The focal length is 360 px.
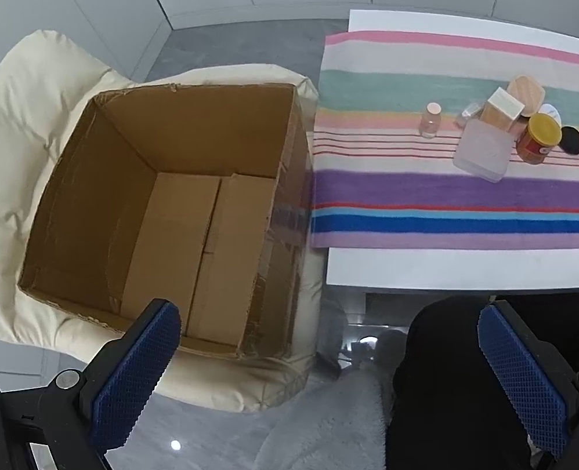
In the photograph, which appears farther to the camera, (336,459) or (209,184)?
(209,184)

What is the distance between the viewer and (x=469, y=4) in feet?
3.20

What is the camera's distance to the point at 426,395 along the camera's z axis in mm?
334

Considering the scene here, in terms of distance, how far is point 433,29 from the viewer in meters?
0.56

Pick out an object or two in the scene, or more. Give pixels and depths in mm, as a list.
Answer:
- pale fluffy blanket (325,441): 351 mm
- open cardboard box (173,210): 575 mm

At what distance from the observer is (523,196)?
435 millimetres

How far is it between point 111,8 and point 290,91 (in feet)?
3.67

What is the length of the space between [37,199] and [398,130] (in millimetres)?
605

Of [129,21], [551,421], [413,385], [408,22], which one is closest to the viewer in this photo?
[551,421]

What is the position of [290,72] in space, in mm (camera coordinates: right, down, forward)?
(-3, -248, 507)

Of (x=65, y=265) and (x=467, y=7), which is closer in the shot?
(x=65, y=265)

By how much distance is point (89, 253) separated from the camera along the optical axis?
468 millimetres

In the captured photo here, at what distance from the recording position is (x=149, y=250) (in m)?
0.56

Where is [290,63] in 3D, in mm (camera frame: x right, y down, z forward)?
(-5, -612, 1174)

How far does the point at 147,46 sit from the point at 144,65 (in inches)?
3.25

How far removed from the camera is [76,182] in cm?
42.3

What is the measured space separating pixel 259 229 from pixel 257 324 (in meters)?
0.26

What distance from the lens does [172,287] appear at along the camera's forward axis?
530mm
